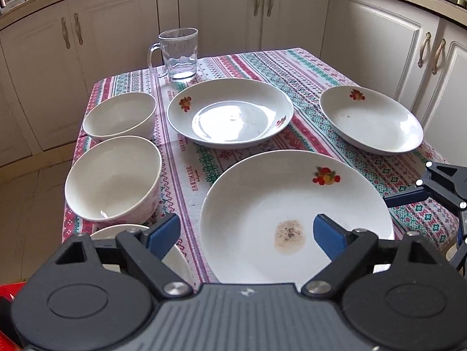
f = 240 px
How far away does the brownish stain sit from the point where this was shot (inches)? Just the number.
=> 9
How wide is the brownish stain, so I know how far to open the claw (inches)? Just the number.
=> 1
